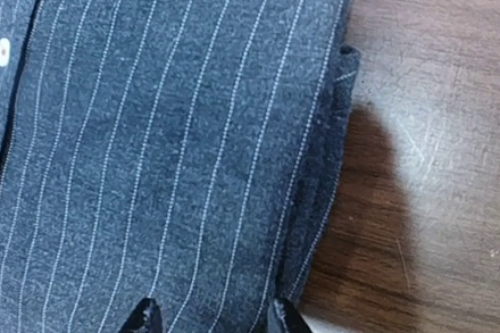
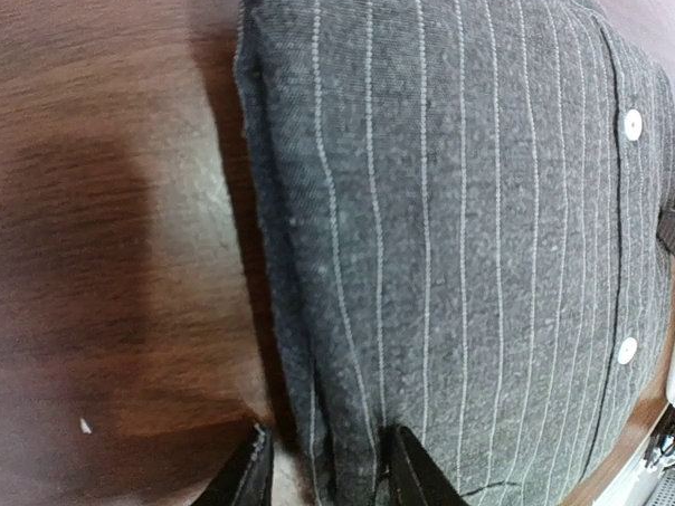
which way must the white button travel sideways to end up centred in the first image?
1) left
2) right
2)
